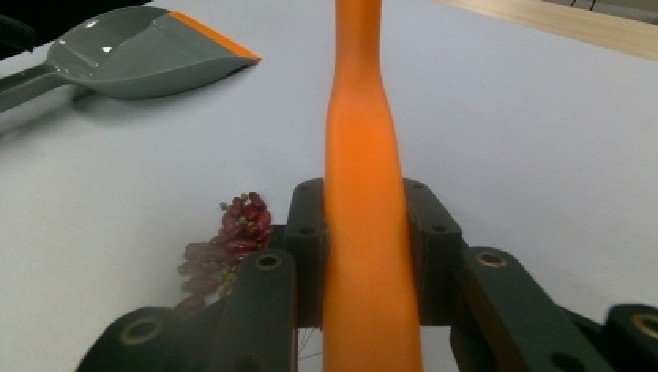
How much distance separates the camera from the spot at pixel (231, 128)?
A: 53.2 cm
B: 26.2 cm
C: 108.0 cm
B
Not the pixel distance, the real one: how far is the spot at pixel (46, 331) from the spot at pixel (608, 226)?
A: 29.6 cm
B: 52.5 cm
A
From the camera, how far is the spot at pixel (436, 96)?
A: 25.8 cm
B: 48.8 cm
A
Find the depth of the spot at pixel (46, 331).
A: 17.5 cm
B: 38.1 cm
A
